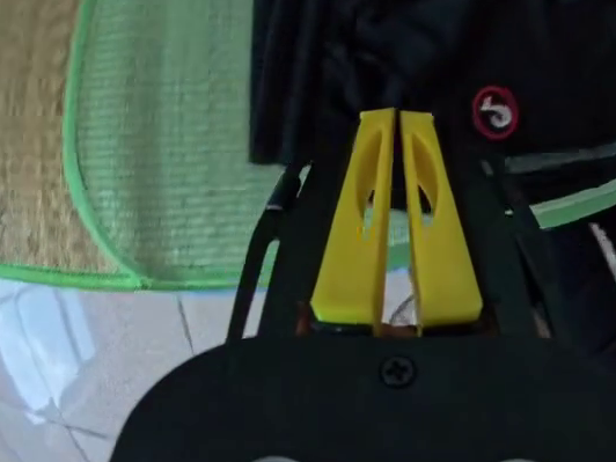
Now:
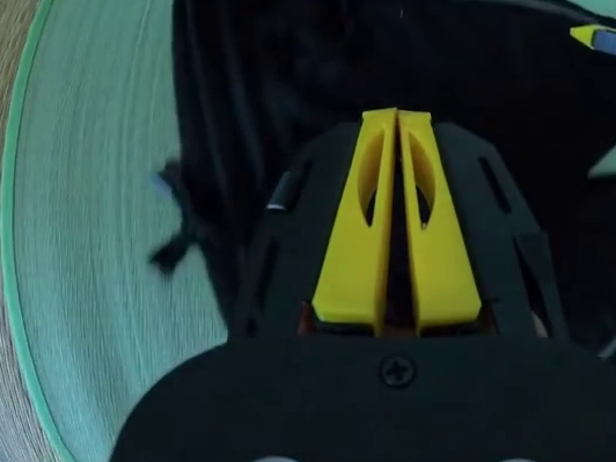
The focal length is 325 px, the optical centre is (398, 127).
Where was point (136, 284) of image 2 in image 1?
out of view
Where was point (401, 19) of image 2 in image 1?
out of view
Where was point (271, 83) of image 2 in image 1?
out of view
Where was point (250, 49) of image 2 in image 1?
out of view
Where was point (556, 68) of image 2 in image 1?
out of view
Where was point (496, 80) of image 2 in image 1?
out of view
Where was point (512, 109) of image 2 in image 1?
out of view
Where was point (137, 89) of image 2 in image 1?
out of view
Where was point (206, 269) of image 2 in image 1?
out of view
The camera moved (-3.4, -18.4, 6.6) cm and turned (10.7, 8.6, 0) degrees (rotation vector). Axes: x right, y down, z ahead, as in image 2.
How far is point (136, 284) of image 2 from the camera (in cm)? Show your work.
In image 1: out of view, so can't triangulate
Estimated depth ≈ 15.6 cm
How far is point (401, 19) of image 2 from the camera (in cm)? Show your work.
In image 1: out of view, so can't triangulate
Estimated depth ≈ 31.2 cm
